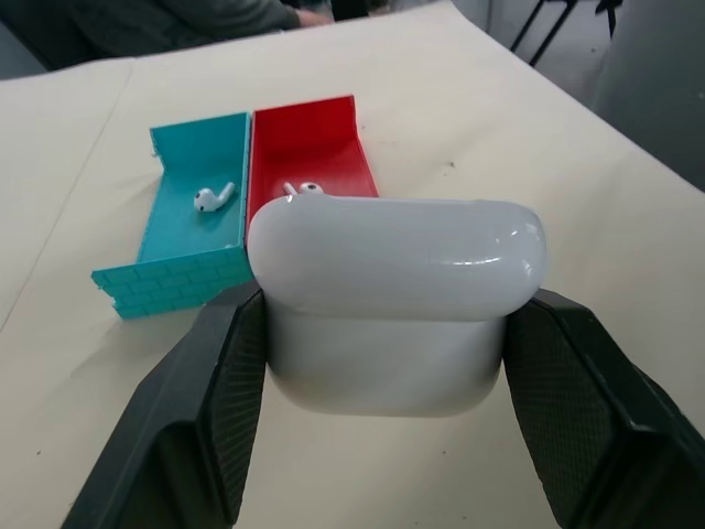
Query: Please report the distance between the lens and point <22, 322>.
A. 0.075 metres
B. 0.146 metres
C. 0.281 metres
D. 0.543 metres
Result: C. 0.281 metres
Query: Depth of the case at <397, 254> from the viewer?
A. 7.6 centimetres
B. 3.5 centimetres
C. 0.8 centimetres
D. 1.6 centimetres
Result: A. 7.6 centimetres
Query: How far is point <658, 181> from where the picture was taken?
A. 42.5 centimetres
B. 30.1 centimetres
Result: B. 30.1 centimetres
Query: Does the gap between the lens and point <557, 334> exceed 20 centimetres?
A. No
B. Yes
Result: A. No
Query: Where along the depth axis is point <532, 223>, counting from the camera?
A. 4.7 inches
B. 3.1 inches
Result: B. 3.1 inches
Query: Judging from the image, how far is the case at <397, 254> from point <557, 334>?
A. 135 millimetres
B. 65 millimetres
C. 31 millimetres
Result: C. 31 millimetres
